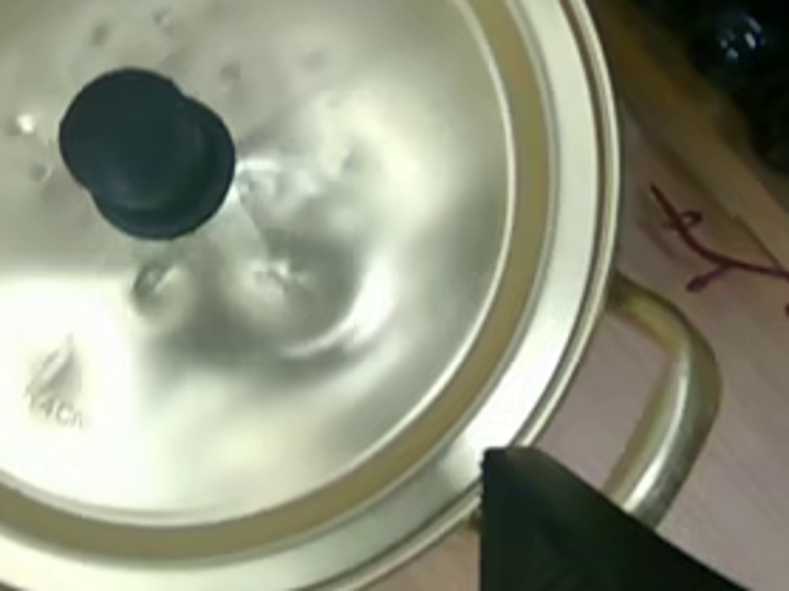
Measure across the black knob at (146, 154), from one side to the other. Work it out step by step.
Real size ≈ 2.4 cm
Edge pixels: (96, 205), (198, 103)
Size in pixels = √((198 - 96)² + (205 - 103)²) = 144 px
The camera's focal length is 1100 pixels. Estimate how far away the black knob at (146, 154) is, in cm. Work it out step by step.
Distance from the camera = focal length × real size / size in pixels = 1100 × 2.4 / 144 = 18.3 cm
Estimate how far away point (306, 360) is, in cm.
20.2
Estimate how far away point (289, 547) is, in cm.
19.7
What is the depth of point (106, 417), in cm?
20.6
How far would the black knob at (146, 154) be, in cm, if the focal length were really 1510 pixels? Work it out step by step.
Distance from the camera = focal length × real size / size in pixels = 1510 × 2.4 / 144 = 25.2 cm
